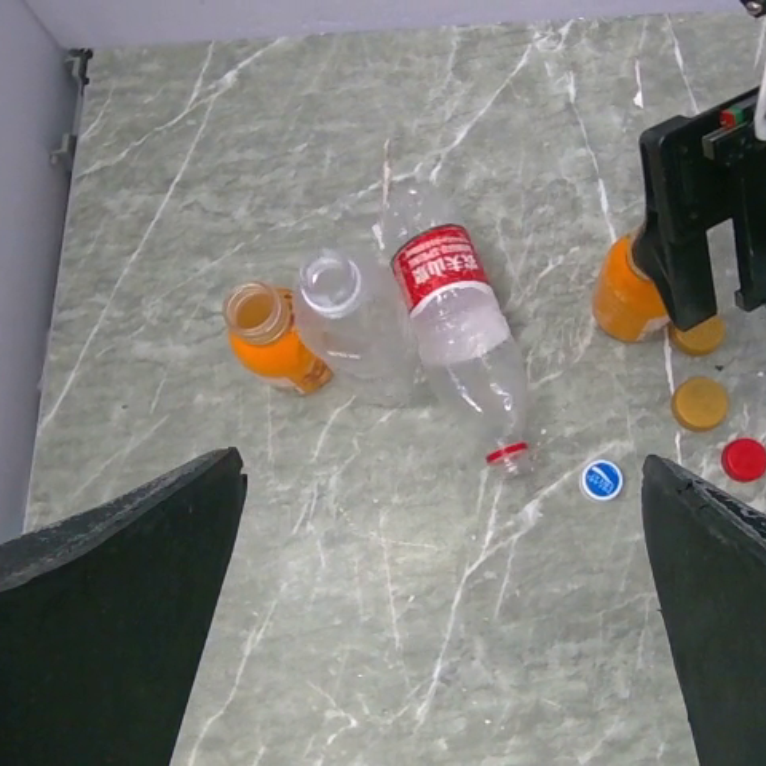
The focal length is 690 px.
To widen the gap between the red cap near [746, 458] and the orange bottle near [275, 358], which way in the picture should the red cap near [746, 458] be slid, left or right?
right
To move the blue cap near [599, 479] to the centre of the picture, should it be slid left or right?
left
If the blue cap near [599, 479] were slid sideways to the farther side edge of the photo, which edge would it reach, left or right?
left
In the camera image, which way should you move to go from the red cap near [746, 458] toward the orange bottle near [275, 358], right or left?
left
